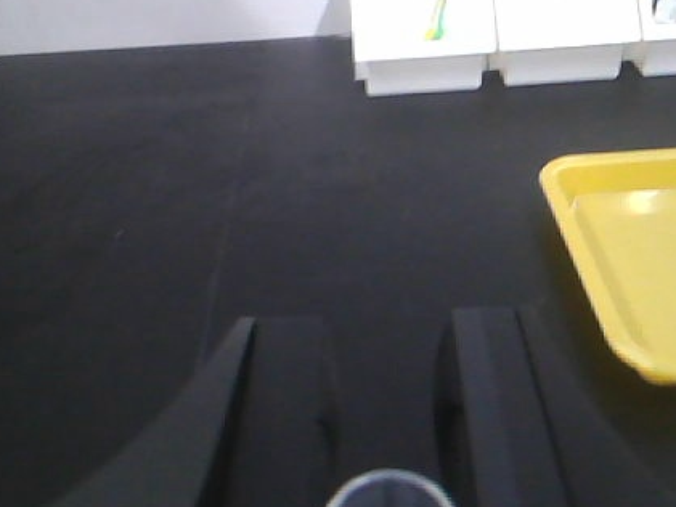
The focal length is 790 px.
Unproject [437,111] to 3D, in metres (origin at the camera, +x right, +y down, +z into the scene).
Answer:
(0.107, -0.153, 0.836)

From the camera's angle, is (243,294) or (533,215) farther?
(533,215)

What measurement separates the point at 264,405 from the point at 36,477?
1.442 ft

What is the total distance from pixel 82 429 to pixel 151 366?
0.060 meters

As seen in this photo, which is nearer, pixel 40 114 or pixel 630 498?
pixel 630 498

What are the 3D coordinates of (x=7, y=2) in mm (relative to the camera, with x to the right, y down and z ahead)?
(-423, -323, 1020)

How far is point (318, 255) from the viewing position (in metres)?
0.644

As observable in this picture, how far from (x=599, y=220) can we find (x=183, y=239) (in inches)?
13.70

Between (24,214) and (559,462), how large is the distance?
0.716 m

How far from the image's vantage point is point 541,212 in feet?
2.181

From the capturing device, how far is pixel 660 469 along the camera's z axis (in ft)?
1.490

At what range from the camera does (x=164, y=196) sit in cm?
73.7

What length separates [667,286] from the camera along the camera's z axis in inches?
22.61

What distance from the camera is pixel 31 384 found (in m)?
0.555

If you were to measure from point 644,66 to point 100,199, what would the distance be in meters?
0.596

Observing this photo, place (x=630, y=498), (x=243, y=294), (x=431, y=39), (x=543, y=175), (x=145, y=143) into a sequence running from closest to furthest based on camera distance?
(x=630, y=498), (x=243, y=294), (x=543, y=175), (x=145, y=143), (x=431, y=39)

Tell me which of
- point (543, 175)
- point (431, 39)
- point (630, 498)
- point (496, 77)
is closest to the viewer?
point (630, 498)

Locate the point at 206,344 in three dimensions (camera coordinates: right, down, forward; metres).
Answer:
(-0.092, 0.063, 0.571)

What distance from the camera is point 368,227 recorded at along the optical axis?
0.670 m

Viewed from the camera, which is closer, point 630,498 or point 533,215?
point 630,498

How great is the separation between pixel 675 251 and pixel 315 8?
60.6 cm

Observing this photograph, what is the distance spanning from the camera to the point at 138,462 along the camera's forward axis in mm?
87

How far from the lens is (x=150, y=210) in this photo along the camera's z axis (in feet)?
2.365
